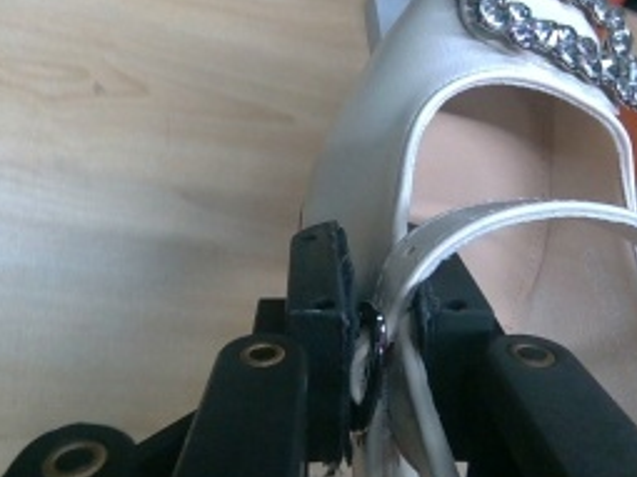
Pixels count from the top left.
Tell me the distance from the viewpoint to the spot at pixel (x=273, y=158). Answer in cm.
Around 26.4 cm.
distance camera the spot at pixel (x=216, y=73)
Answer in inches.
Roughly 10.6 in.
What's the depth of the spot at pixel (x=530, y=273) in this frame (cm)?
The depth is 17.2 cm.
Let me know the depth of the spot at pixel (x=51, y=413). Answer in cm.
Its depth is about 18.3 cm.
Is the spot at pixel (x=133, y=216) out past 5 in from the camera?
Yes
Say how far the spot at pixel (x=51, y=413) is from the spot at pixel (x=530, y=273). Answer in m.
Looks like 0.167 m.
